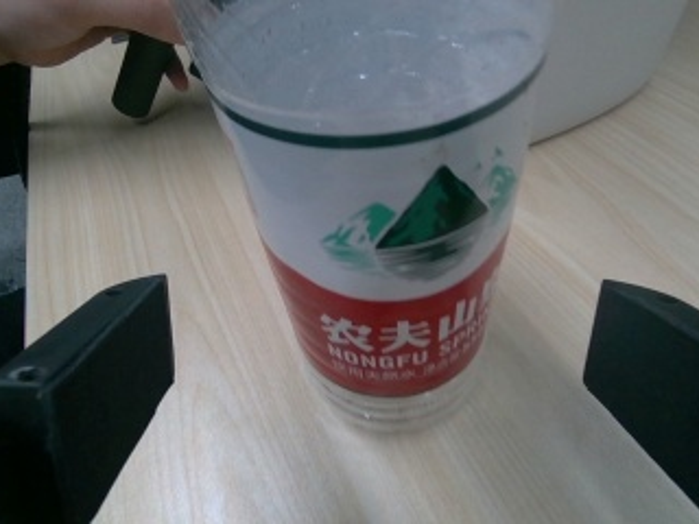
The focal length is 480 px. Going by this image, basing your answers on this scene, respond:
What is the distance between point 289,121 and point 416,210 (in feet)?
0.084

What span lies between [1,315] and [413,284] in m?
0.308

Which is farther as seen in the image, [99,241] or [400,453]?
[99,241]

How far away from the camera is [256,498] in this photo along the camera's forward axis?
155mm

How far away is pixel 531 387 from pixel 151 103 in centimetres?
27.4

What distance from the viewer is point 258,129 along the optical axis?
73 mm

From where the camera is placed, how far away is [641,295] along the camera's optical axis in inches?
3.25

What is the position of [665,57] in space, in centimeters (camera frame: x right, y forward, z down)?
(19.2, 29.4, -12.4)

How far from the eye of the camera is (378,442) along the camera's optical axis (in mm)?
163

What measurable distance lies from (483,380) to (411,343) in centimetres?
7.2

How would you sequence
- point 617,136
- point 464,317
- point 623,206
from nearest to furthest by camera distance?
point 464,317, point 623,206, point 617,136

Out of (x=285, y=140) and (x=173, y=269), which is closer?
(x=285, y=140)

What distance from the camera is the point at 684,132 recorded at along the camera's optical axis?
249mm

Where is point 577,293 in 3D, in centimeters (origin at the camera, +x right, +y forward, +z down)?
(9.1, 19.3, 1.3)

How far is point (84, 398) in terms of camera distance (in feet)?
0.201

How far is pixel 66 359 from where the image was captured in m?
0.059

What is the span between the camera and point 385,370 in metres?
0.124
